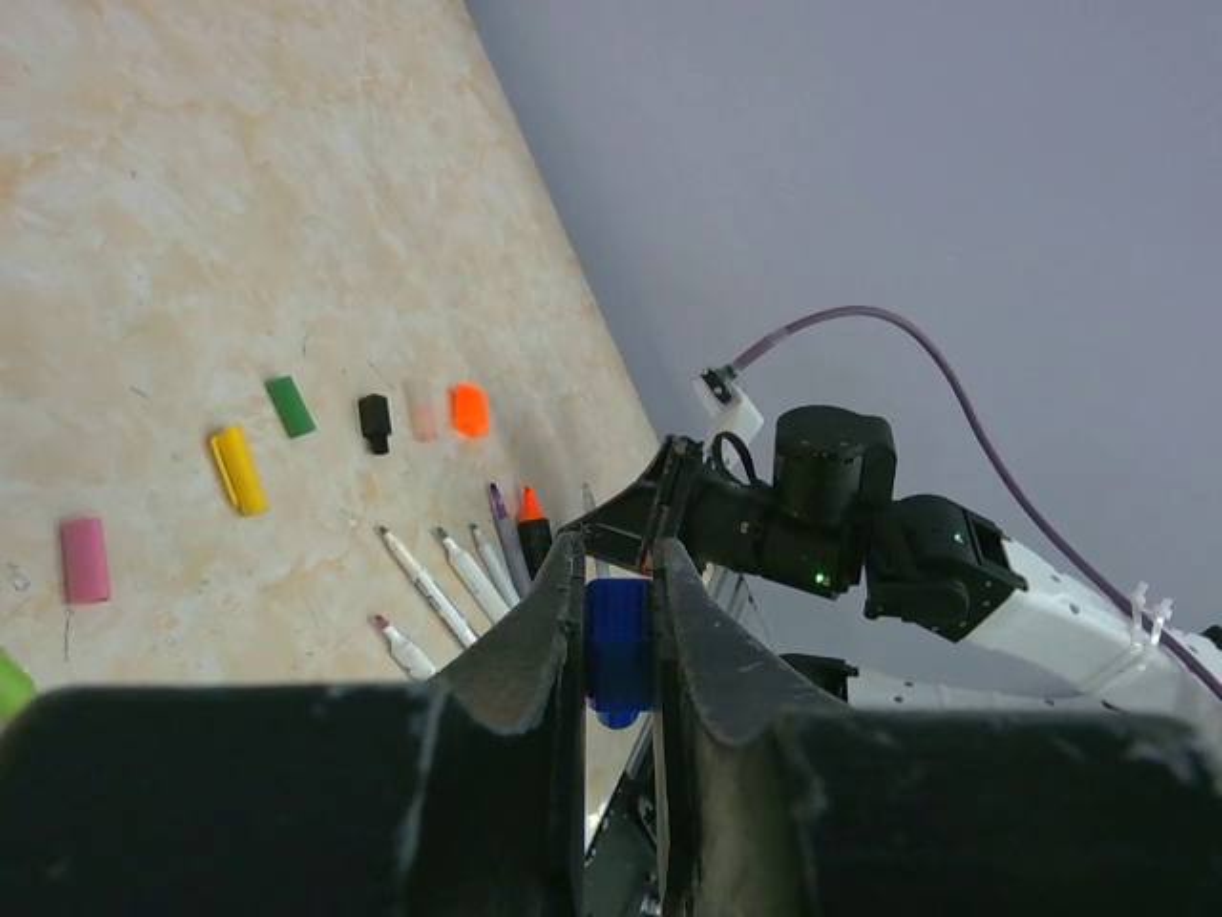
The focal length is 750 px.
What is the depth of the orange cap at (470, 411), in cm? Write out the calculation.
True span ≈ 3.6 cm
Endpoints: (470, 384), (470, 436)
Span in pixels = 436 - 384 = 52 px
Distance from the camera = focal length · true span / span in pixels = 750 · 3.6 / 52 = 51.9 cm
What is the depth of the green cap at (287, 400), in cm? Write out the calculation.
True span ≈ 3.1 cm
Endpoints: (277, 378), (303, 434)
Span in pixels = √((303 - 277)² + (434 - 378)²) = 62 px
Distance from the camera = focal length · true span / span in pixels = 750 · 3.1 / 62 = 37.5 cm
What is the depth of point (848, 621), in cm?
89.3
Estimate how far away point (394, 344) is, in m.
0.474
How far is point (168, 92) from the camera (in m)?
0.377
